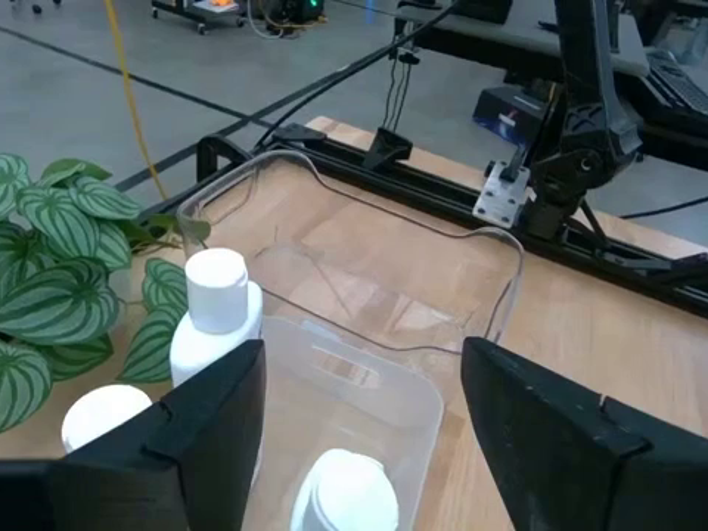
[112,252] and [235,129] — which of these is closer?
[112,252]

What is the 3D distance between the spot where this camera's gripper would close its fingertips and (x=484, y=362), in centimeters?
2.8

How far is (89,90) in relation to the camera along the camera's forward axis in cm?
276.0

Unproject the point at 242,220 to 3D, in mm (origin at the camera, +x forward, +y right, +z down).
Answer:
(550, -131, -52)

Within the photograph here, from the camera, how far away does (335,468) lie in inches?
5.63

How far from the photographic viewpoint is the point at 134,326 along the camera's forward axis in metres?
0.333

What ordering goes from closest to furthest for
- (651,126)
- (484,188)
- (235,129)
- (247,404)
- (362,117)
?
(247,404), (484,188), (651,126), (235,129), (362,117)

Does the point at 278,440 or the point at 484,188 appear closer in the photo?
the point at 278,440

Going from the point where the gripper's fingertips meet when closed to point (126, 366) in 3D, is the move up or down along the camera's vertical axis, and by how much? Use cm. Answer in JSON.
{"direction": "down", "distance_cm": 4.6}

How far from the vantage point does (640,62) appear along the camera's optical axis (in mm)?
830

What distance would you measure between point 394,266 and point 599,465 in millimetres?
475

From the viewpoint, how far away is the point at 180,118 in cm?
265.6

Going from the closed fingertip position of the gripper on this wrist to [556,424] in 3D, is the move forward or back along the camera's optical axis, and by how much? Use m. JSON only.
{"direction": "back", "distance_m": 0.038}

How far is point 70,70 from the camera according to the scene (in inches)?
115.69

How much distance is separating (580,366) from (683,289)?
20.2 cm

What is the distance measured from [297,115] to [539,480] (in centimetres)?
313.3

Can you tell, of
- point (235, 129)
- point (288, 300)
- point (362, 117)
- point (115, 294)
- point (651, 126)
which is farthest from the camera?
point (362, 117)

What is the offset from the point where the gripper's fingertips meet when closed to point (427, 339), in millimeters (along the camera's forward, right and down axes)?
(348, 67, 50)

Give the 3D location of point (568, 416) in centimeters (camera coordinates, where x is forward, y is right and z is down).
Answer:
(7.0, 3.0, 2.2)

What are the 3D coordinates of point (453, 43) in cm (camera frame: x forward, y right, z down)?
(95.0, 19.2, -43.3)

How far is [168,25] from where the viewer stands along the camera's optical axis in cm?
397.6

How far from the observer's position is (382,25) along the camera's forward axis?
5140 millimetres

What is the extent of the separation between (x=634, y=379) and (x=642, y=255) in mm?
200

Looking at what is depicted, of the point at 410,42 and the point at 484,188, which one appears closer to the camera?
the point at 484,188

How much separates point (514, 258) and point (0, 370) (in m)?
0.521

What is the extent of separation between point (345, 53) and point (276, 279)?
4103 mm

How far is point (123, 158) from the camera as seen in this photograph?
88.18 inches
